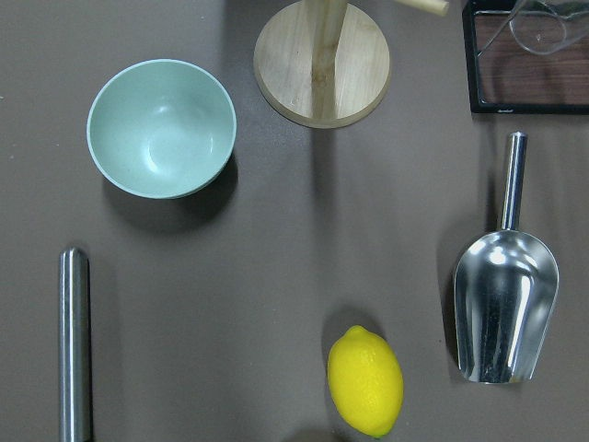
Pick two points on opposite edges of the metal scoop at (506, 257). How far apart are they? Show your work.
Real size ~ 18.9 cm
Edge pixels: (506, 180), (506, 382)
Apparent size = 382 - 180 = 202 px
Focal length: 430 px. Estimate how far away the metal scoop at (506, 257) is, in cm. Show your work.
Depth = focal length * real size / apparent size = 430 * 18.9 / 202 = 40.2 cm
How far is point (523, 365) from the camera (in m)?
0.395
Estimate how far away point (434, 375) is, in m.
0.411
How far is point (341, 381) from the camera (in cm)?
35.7
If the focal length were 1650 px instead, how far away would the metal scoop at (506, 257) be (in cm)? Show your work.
Depth = focal length * real size / apparent size = 1650 * 18.9 / 202 = 154.4 cm
